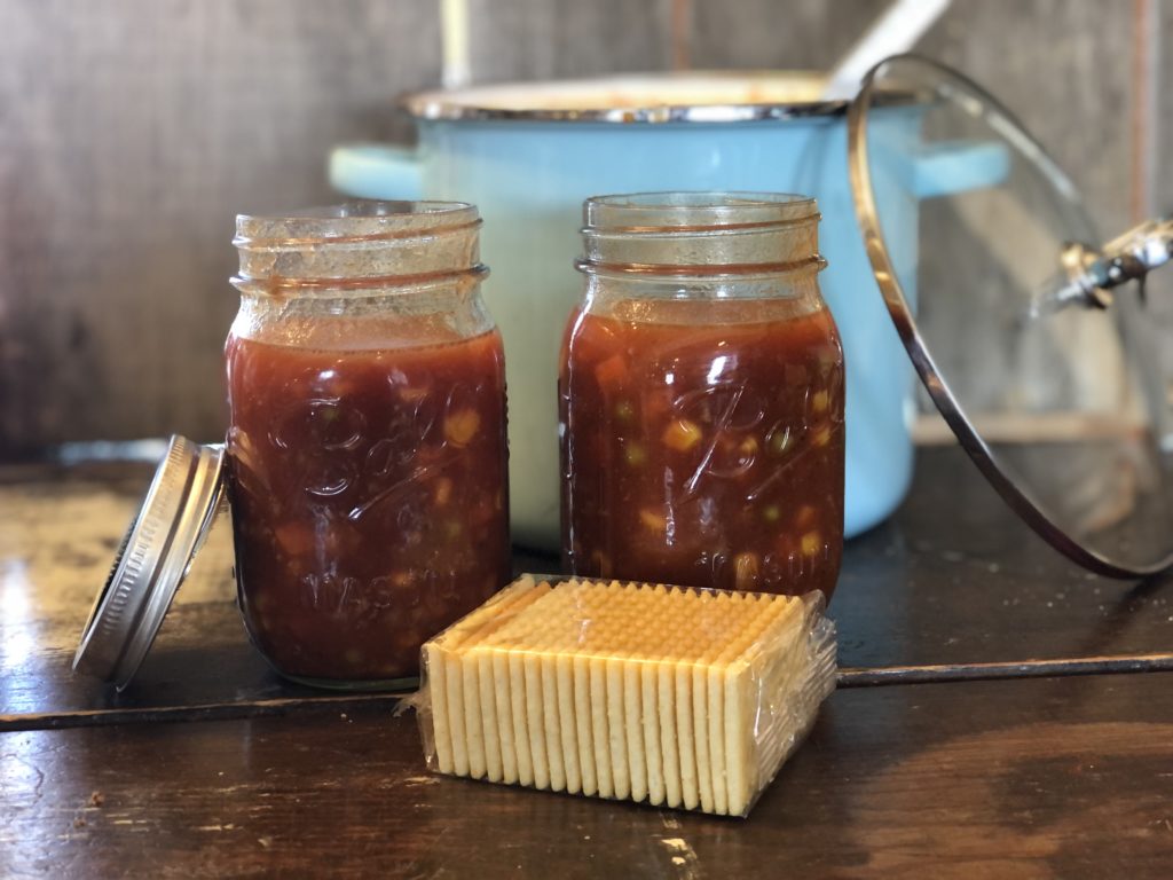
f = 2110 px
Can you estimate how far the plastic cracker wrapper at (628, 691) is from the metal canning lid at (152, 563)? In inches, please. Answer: 5.8 in
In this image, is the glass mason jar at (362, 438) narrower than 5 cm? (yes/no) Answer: No
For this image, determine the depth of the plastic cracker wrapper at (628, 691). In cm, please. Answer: 54.7 cm
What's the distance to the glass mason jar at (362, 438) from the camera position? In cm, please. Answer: 59.8 cm
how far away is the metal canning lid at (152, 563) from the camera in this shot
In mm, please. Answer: 599 mm
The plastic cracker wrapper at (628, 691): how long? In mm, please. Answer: 110 mm
